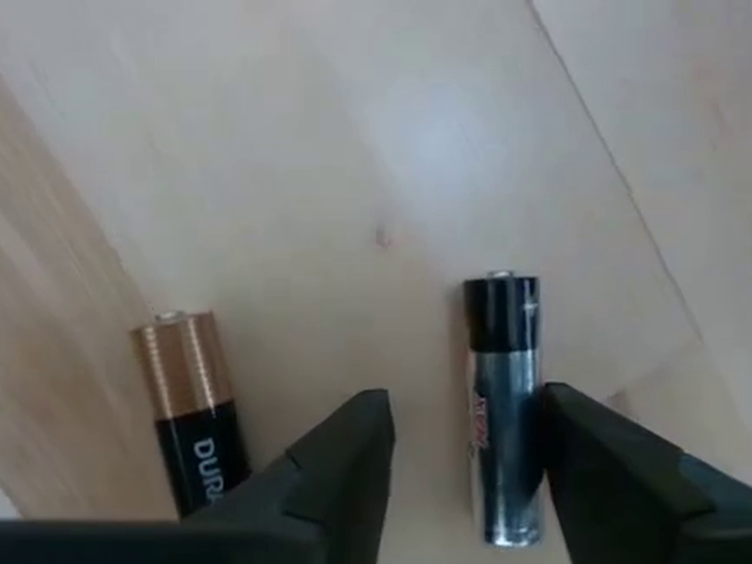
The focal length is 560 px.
Prompt: In the wrist camera image, does the black-and-silver battery located at 504,414 need to be moved right or left to be at the copper-topped battery located at 197,414?
A) left B) right
Response: A) left

Prompt: Considering the gripper fingers open to 1 inch, is the black-and-silver battery located at 504,414 narrow enough to fit between them?
A) Yes B) No
Response: A) Yes

